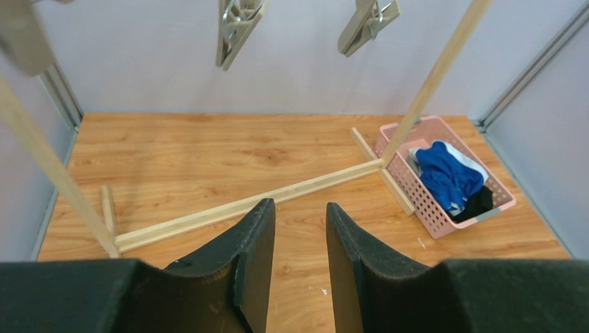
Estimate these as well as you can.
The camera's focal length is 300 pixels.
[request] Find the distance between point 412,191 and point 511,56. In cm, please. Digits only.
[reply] 50.4
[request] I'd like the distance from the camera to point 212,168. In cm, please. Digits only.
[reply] 67.5
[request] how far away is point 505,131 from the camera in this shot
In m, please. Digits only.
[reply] 0.955
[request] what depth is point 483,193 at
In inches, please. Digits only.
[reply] 26.2
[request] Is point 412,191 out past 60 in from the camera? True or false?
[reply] False
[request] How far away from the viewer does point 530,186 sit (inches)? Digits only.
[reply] 35.0
